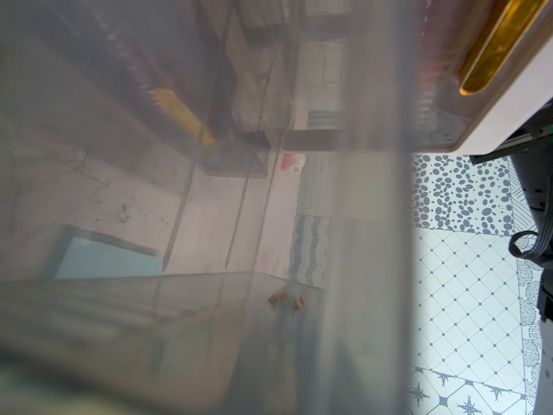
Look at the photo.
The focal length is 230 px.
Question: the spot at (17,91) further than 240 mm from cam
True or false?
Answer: False

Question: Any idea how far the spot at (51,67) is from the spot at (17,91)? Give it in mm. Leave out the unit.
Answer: 21

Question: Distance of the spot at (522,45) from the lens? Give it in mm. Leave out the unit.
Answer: 114

